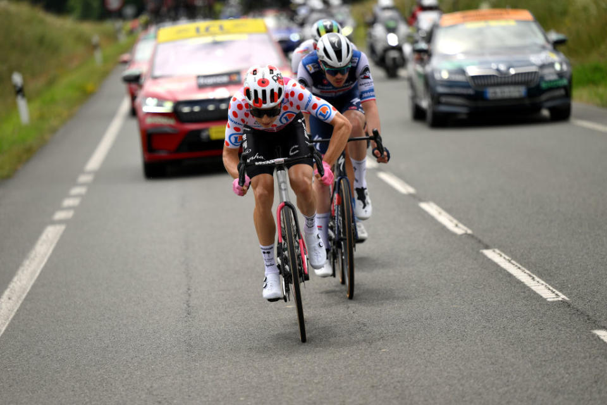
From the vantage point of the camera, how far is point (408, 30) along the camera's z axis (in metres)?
62.6

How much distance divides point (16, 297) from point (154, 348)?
3.61m

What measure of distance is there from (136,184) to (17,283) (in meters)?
10.0

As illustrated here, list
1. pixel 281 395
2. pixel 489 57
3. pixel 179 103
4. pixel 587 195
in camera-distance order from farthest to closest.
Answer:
pixel 489 57 > pixel 179 103 > pixel 587 195 > pixel 281 395

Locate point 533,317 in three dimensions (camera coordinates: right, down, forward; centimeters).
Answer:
(138, 69, 1266)

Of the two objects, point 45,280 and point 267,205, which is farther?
point 45,280

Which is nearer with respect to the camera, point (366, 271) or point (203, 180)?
point (366, 271)

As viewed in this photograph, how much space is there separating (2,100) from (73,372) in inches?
1934

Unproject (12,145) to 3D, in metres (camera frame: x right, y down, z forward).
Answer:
(-5.03, -0.98, 36.72)

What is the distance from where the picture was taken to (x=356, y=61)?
1556cm

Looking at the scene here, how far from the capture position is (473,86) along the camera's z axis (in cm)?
3183

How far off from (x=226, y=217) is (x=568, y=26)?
1139 inches

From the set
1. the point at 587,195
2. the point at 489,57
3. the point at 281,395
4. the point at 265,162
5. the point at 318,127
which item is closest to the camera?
the point at 281,395

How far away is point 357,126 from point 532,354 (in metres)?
5.19

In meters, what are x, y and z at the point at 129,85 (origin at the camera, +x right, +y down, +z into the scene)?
(-3.73, -2.51, 45.56)

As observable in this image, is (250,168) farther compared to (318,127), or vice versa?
(318,127)

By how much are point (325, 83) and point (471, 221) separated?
388 centimetres

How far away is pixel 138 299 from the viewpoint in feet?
50.5

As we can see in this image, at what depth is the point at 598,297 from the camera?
13.4m

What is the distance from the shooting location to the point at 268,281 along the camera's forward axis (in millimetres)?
13055

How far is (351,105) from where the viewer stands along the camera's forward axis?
53.0ft

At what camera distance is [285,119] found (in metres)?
13.0

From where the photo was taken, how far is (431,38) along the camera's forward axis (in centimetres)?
3544
